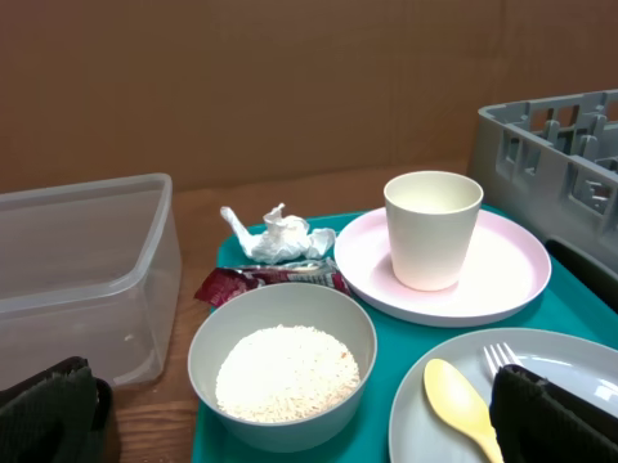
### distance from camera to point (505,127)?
43.3 cm

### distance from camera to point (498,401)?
9.5 cm

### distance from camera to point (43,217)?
40.0 cm

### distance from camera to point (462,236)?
32.4 cm

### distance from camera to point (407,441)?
24.1 cm

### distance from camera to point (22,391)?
7.1 cm

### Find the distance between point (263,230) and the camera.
45.7 cm

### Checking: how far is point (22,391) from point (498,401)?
9.7 cm

